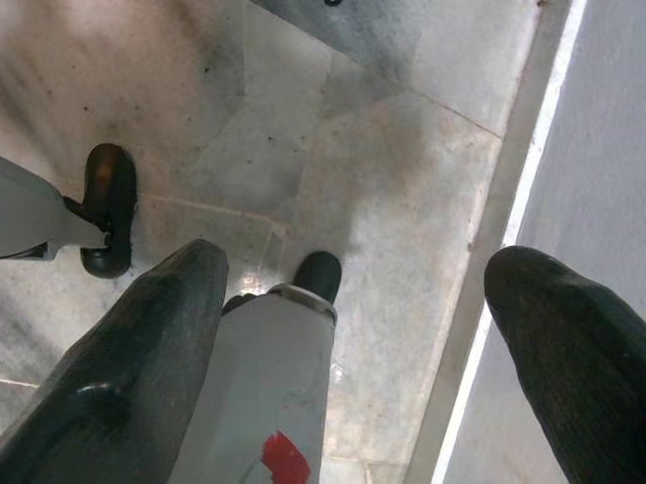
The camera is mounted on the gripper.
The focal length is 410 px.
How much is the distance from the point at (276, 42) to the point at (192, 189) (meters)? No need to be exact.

0.25

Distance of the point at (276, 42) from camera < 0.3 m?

No.

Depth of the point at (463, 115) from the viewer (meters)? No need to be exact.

0.63

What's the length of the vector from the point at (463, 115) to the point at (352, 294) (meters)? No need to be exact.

0.32

